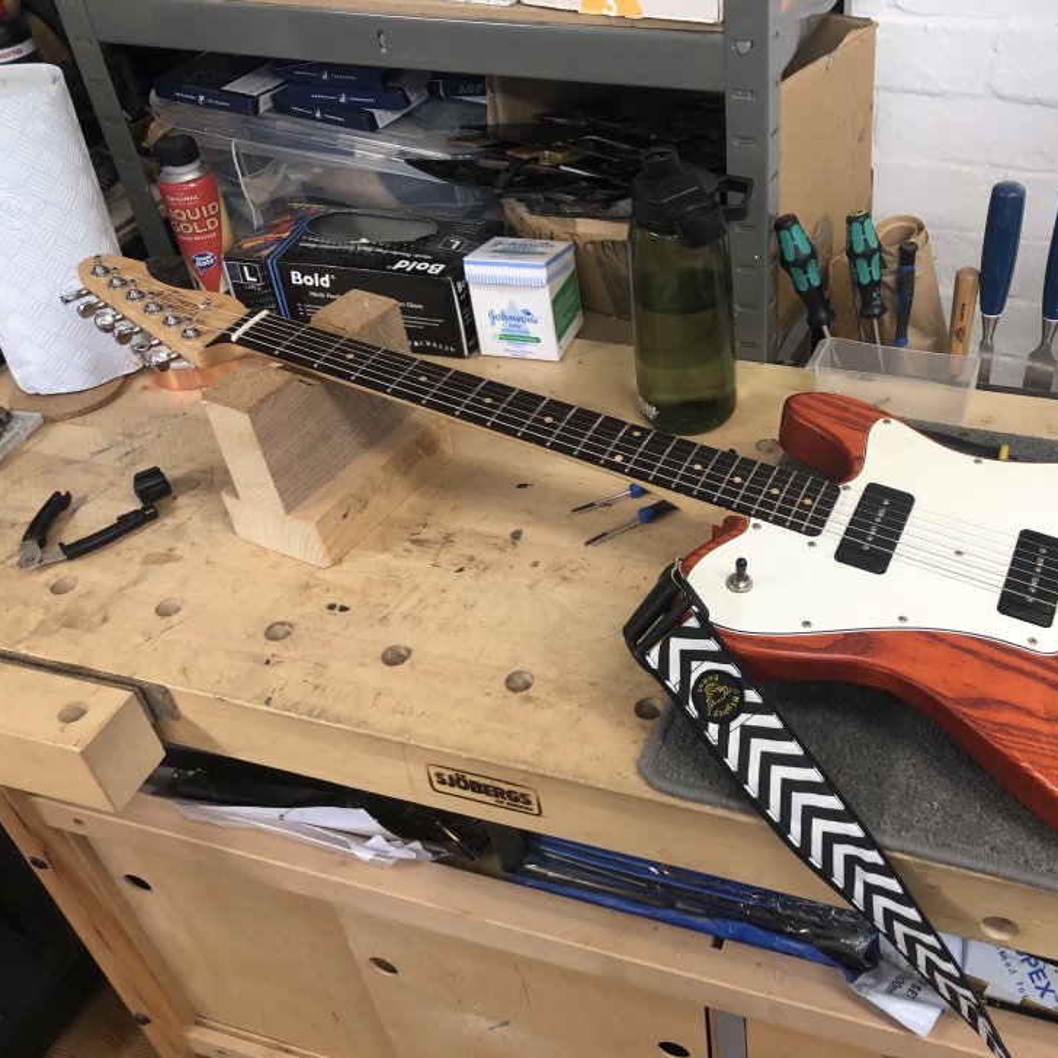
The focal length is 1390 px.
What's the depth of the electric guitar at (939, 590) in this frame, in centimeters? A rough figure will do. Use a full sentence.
The camera sees the electric guitar at (939, 590) at a depth of 96 cm.
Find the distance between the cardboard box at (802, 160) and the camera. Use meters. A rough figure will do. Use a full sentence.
The cardboard box at (802, 160) lies at roughly 1.27 m from the camera.
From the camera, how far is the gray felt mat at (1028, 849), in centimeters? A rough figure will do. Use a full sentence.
The gray felt mat at (1028, 849) sits 88 cm from the camera.
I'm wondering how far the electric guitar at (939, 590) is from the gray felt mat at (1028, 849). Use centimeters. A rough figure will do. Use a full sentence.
The electric guitar at (939, 590) lies at a distance from the gray felt mat at (1028, 849) of about 18 cm.
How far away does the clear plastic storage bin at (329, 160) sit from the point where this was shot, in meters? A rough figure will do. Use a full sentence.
The clear plastic storage bin at (329, 160) has a depth from the camera of 1.40 m.
